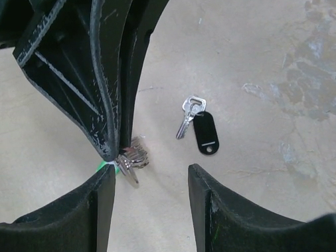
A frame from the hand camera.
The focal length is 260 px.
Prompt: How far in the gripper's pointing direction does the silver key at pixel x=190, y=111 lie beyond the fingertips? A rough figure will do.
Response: about 13 centimetres

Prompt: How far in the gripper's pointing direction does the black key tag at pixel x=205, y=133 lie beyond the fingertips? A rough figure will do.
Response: about 10 centimetres

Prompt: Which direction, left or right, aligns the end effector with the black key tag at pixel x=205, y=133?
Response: right

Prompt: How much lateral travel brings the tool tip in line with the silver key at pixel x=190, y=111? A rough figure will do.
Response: right: 4 centimetres

